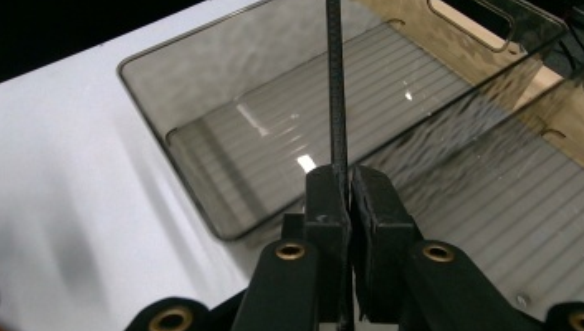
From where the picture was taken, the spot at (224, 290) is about 0.229m away.
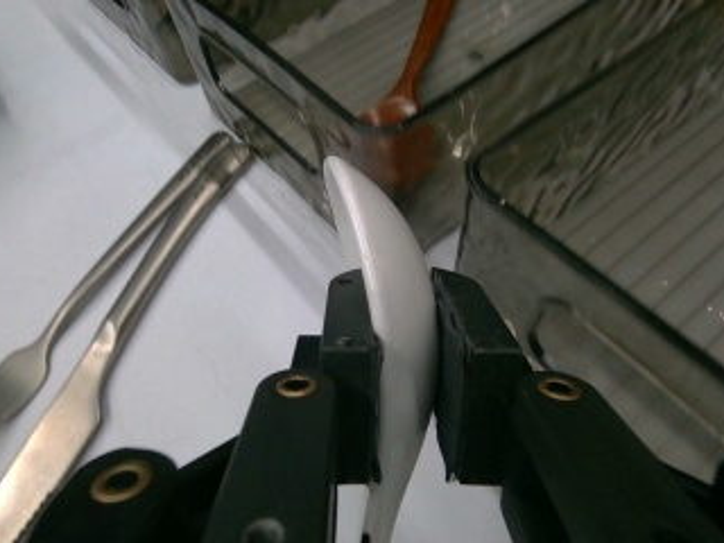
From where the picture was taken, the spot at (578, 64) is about 0.178m away.
